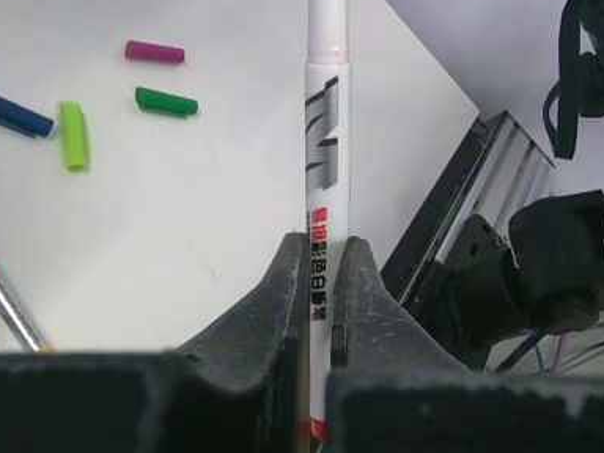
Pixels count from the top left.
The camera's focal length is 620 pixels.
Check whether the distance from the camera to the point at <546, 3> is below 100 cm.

yes

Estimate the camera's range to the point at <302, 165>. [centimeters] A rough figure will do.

Estimated at 48 cm.

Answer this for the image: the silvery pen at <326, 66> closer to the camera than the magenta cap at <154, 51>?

yes

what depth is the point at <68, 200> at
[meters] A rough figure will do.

It's 0.36 m away.

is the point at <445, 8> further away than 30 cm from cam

yes

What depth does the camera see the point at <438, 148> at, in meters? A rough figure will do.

0.60 m or so.

